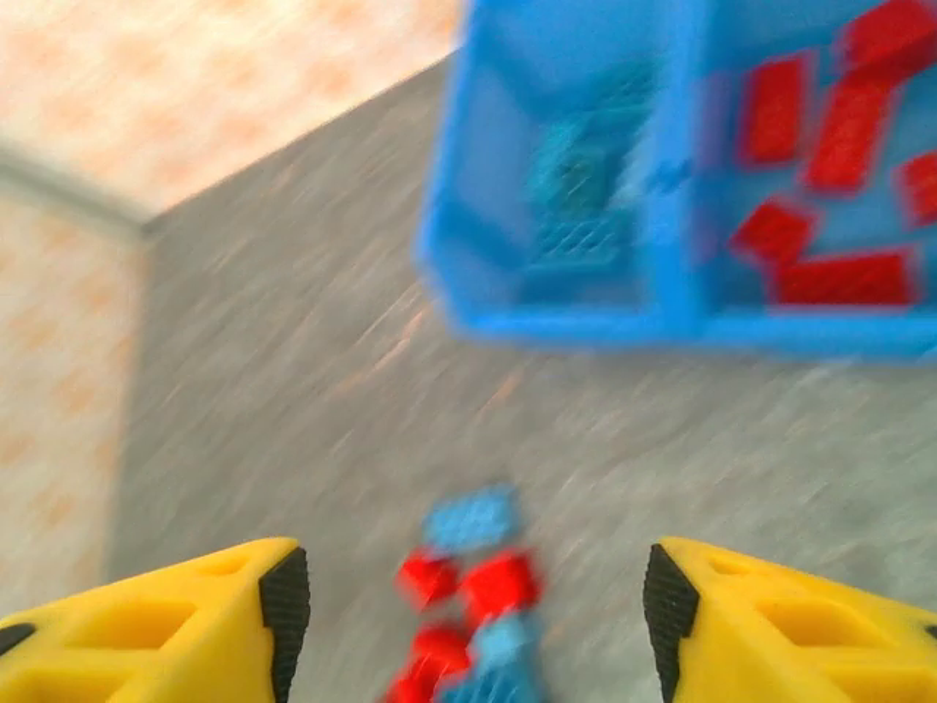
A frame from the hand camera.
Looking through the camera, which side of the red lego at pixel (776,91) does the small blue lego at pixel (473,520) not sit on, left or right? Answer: Right.
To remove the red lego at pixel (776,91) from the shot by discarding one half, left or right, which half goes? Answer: Right.
